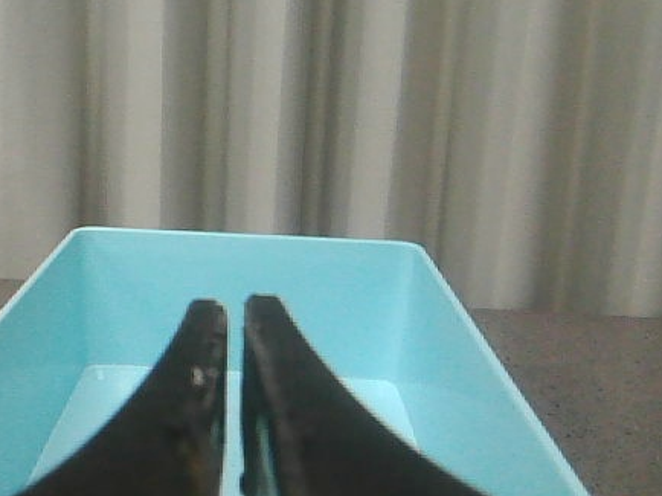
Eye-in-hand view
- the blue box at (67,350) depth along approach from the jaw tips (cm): 31.5
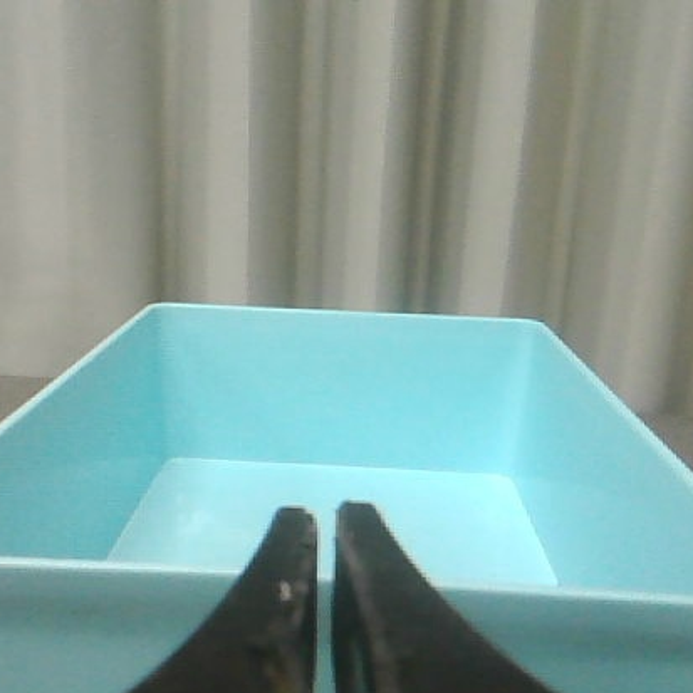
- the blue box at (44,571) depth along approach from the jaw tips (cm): 7.9
